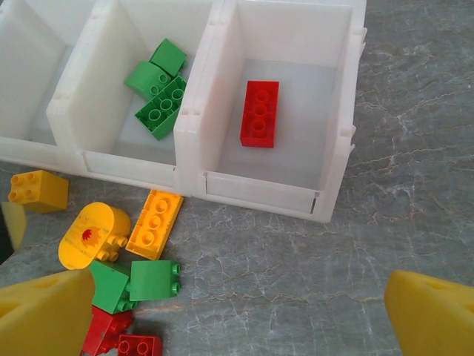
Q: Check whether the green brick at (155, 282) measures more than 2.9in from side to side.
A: no
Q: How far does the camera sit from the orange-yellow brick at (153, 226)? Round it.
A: about 11in
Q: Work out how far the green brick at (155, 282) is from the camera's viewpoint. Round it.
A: about 10in
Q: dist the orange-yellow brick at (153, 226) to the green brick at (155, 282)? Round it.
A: about 2in
